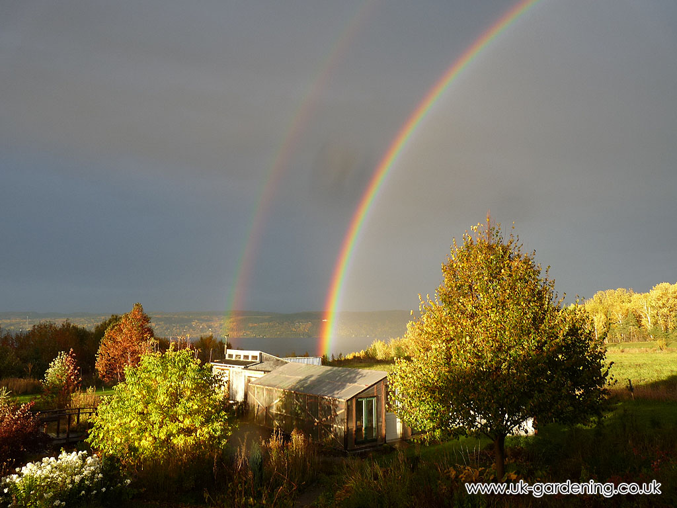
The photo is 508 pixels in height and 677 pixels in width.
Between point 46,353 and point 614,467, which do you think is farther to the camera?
point 46,353

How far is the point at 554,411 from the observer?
10.4 meters

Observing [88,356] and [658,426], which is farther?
[88,356]

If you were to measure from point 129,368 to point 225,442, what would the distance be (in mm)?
3536

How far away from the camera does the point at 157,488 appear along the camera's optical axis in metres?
12.3

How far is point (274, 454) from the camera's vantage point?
14391mm

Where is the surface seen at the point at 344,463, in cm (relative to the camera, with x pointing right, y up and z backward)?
(21, -695, -1490)

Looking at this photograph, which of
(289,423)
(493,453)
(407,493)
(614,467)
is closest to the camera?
(407,493)

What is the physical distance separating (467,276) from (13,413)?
1384 cm

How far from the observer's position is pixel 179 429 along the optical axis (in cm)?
1291

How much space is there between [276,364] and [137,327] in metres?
11.6

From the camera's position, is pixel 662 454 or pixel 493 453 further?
pixel 493 453

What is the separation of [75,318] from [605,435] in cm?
5861

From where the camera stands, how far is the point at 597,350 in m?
11.5

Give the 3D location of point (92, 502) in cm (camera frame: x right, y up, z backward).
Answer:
(-554, -560, -1013)

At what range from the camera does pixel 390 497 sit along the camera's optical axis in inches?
404

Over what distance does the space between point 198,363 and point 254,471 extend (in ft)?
11.8

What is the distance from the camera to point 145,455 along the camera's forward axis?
12703 mm

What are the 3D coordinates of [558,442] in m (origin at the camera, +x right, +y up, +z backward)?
(8.11, -6.95, -16.52)

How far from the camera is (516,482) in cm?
1094

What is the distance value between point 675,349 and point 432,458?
5548cm

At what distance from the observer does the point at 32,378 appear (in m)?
34.5

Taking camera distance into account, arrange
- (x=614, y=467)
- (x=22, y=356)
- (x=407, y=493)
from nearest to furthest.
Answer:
(x=407, y=493), (x=614, y=467), (x=22, y=356)
